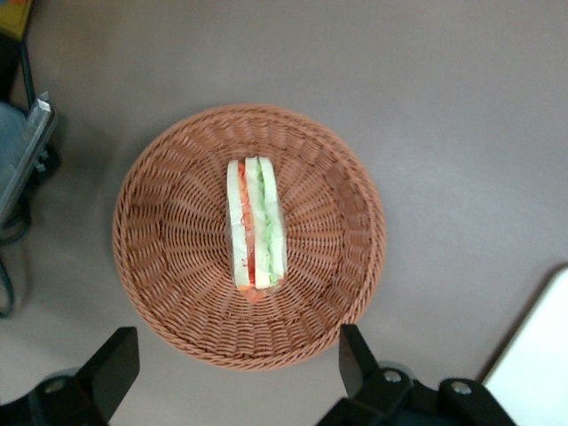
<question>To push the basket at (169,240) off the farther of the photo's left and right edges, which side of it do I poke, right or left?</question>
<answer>Left</answer>
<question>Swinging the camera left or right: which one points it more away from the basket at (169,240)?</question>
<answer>Right</answer>
